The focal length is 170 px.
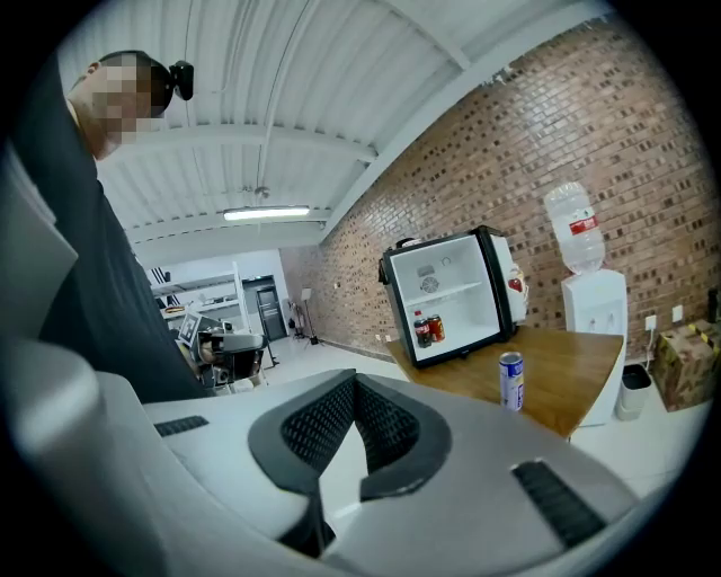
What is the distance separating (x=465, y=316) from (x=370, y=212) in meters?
1.973

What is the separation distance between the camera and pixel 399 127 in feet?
5.475

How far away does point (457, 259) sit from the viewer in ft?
2.710

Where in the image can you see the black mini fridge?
[445,295]

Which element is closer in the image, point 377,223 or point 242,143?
point 242,143

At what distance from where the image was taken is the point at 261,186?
1.782 metres

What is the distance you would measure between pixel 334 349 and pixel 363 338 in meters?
1.321

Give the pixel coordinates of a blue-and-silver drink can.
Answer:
(512,380)

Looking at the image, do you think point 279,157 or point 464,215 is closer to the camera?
point 464,215

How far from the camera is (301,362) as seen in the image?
3.500m

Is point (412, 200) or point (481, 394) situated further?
point (412, 200)

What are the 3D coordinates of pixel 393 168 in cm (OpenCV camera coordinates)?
(43.2, -139.9, 180.2)

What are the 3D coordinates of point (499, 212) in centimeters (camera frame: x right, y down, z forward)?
(111.3, -56.5, 105.0)

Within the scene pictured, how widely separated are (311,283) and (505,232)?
183.33 inches

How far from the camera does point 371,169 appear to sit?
82.64 inches

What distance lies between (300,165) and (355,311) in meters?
2.541

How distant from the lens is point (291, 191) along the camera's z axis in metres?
2.487

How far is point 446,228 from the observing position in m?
1.468

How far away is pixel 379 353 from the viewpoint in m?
2.737
